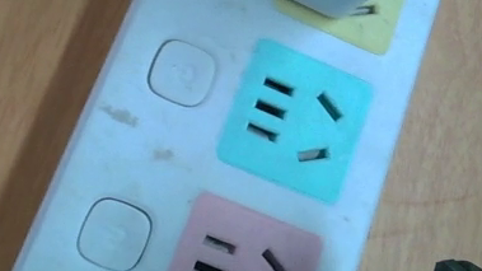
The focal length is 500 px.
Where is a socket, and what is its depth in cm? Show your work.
Location: (296, 120)
Edges: (273, 181), (319, 61)
Size in pixels = √((319 − 273)² + (181 − 61)²) = 129 px
Physical size ≈ 3.3 cm
Depth = focal length × physical size ÷ size in pixels = 500 × 3.3 ÷ 129 = 12.8 cm
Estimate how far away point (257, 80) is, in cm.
12.6
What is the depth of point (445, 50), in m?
0.17
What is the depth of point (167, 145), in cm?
11.9
